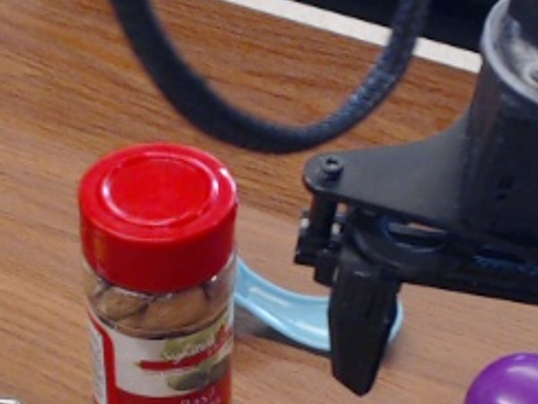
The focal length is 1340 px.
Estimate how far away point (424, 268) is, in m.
0.324
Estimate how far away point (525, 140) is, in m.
0.279
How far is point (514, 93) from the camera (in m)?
0.266
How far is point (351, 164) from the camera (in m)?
0.313
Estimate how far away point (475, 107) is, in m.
0.318
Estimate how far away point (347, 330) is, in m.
0.332
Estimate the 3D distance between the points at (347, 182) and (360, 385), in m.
0.063
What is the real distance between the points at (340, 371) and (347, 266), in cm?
4.1
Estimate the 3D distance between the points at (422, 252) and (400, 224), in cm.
1.0
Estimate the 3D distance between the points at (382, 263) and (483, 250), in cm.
2.6
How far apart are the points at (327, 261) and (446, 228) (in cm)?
3.4
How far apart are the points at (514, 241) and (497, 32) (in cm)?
4.9
